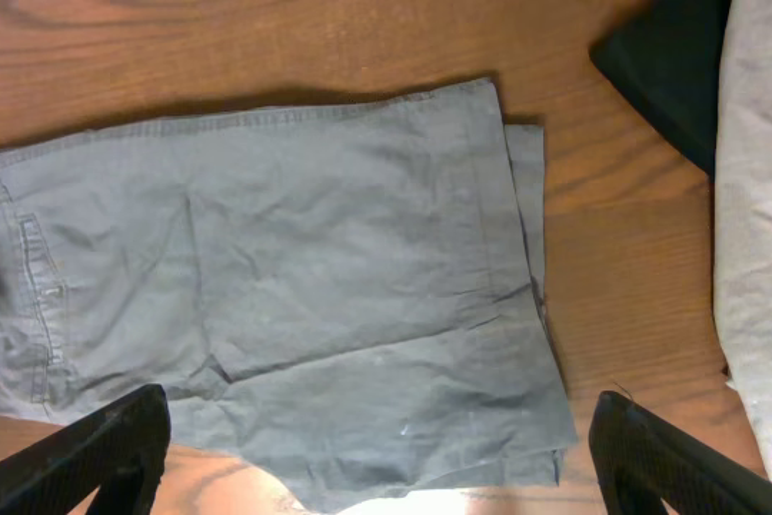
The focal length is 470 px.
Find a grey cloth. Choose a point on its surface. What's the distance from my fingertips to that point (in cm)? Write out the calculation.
Where the fingertips would meet: at (379, 426), depth: about 9.5 cm
Grey cloth: at (262, 258), depth: about 39.2 cm
Forward = object depth - fingertip depth = 39.2 - 9.5 = 29.7 cm
Right of the fingertips: about -9.9 cm
Down from the fingertips: about -3.3 cm
Distance = sqrt(forward^2 + right^2 + down^2) = sqrt(29.7^2 + (-9.9)^2 + (-3.3)^2) = 31.5 cm
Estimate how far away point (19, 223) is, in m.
0.415
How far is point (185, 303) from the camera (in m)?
0.407
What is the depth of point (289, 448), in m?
0.407
